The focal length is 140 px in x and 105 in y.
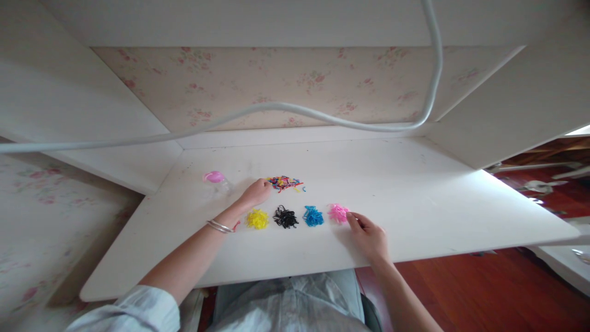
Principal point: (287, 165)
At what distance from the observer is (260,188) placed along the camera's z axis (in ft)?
1.228

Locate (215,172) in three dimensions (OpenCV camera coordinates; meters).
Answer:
(-0.183, 0.025, 0.363)

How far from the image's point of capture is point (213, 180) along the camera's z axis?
1.177 feet

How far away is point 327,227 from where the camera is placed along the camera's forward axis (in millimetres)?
383

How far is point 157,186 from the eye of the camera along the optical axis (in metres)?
0.498

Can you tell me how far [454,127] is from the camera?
0.622 m

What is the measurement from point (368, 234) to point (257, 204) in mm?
268

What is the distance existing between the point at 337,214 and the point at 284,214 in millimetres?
152

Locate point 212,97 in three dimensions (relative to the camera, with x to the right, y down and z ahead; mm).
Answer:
(-242, -289, 460)

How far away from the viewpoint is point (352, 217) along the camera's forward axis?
1.186 ft

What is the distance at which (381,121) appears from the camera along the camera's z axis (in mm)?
662

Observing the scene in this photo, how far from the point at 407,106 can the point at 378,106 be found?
0.135 metres

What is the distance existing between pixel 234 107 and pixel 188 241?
514 mm

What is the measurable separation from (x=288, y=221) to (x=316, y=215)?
3.26 inches

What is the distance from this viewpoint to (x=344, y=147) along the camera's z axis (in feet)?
2.143

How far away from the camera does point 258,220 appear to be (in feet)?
1.261

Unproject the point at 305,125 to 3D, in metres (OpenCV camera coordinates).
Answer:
(0.081, -0.231, 0.620)
